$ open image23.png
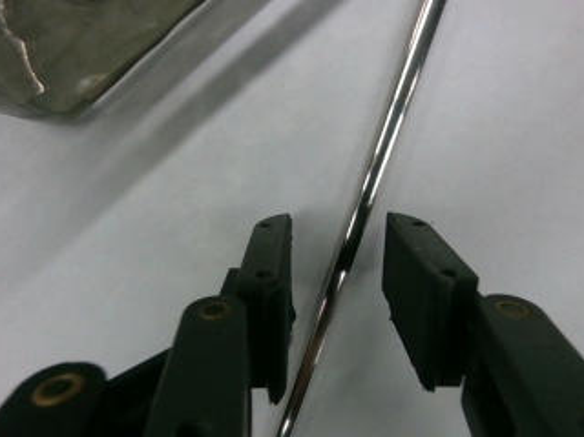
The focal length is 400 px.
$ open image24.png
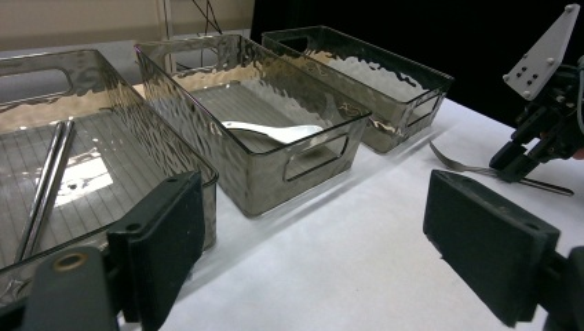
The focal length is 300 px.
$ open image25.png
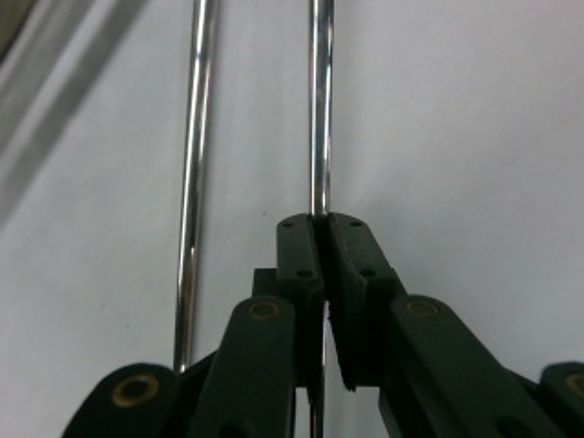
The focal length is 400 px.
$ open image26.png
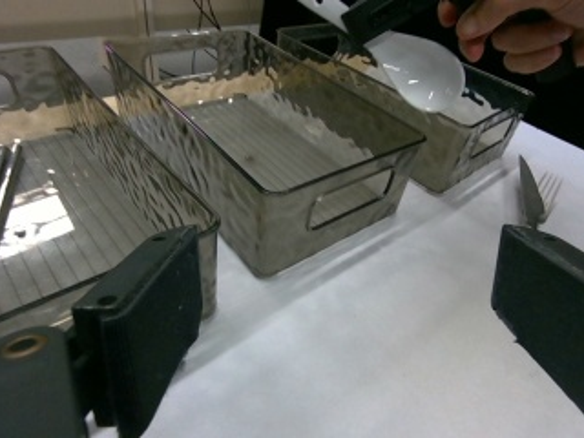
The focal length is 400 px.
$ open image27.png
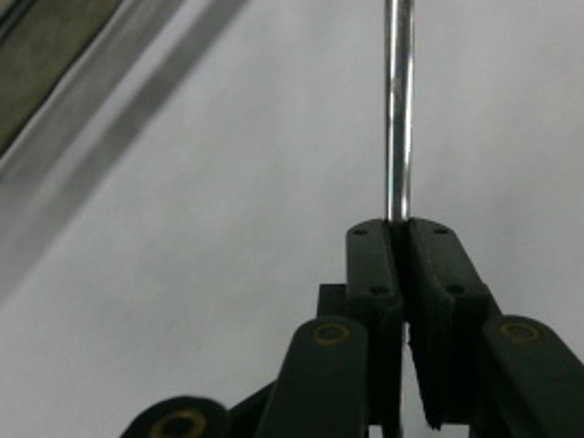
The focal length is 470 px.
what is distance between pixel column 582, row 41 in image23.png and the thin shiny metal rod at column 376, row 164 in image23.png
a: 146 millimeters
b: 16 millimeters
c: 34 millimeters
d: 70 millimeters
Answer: d
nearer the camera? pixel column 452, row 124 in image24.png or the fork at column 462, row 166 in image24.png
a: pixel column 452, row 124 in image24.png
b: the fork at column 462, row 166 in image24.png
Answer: b
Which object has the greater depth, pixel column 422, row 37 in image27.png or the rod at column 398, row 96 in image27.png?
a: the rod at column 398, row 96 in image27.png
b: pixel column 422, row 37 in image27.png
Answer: b
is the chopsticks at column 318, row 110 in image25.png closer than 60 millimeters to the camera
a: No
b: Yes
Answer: a
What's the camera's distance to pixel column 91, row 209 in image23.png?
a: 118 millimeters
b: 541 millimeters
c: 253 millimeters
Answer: a
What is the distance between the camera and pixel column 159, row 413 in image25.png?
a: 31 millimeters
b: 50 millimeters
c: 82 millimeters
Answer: b
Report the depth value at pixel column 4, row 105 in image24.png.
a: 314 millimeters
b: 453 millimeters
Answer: a
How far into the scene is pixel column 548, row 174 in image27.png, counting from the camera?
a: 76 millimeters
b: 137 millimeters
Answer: b
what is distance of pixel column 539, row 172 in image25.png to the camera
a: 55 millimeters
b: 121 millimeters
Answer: b
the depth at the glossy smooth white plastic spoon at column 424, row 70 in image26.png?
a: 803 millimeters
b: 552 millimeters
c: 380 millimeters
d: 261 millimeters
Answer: d
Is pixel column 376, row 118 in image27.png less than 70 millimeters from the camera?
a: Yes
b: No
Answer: b
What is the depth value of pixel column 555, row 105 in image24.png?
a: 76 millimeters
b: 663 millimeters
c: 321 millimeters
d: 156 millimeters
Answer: c
